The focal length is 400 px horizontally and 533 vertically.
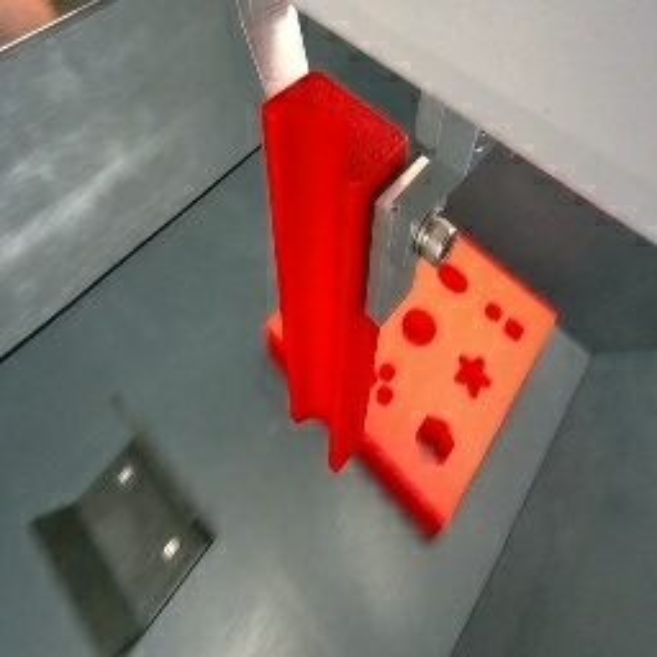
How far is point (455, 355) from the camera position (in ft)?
1.386

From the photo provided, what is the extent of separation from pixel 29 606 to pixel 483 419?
0.443 meters

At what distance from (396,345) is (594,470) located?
209mm

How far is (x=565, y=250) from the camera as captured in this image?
45.9 centimetres

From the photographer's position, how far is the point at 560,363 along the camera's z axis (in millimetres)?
479

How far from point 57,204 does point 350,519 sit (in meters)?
0.438

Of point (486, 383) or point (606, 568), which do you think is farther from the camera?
point (486, 383)

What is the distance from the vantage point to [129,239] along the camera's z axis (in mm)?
521

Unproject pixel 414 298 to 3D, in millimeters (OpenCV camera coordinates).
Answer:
(105, -25, 451)

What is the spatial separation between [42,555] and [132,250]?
282 millimetres

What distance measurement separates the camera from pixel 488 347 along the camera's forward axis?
42.7 centimetres

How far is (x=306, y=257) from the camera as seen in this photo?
160 mm

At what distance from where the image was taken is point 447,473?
1.215 feet

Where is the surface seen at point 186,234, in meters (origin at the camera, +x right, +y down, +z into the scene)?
(-0.184, -0.096, 0.545)

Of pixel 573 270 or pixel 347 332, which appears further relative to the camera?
pixel 573 270

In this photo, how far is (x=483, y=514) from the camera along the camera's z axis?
40.5cm

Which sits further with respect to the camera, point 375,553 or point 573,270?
point 573,270

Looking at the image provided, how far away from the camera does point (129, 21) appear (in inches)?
20.42

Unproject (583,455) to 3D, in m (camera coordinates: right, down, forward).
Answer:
(0.265, 0.096, 0.401)

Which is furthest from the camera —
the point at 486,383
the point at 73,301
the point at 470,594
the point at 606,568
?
the point at 73,301

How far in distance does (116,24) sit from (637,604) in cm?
70.3

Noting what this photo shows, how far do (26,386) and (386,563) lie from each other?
0.417m

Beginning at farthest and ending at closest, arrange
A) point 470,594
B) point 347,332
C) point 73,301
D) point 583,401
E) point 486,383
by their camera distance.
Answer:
1. point 73,301
2. point 583,401
3. point 486,383
4. point 470,594
5. point 347,332
